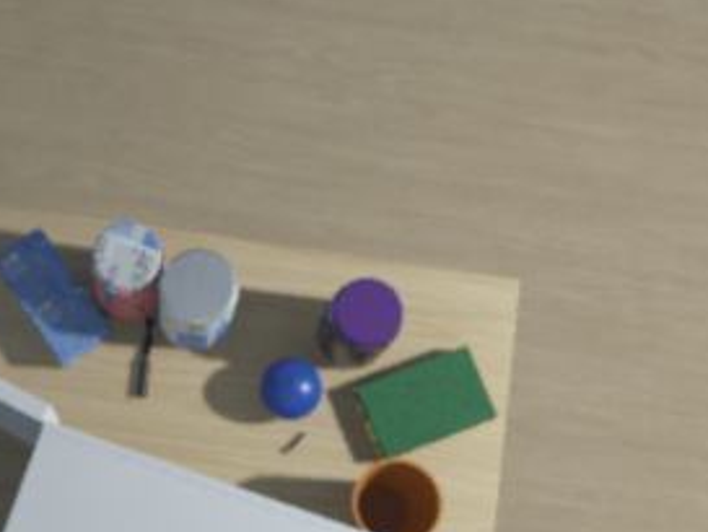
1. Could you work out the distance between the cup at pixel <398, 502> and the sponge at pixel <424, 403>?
0.09 m.
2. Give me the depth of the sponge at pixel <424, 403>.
1.27 m.
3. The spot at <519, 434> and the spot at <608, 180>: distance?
0.43 m.
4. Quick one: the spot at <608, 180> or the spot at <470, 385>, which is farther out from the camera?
The spot at <608, 180>.
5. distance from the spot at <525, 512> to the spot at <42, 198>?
0.88 m.
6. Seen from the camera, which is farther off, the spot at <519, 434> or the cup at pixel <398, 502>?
The spot at <519, 434>.
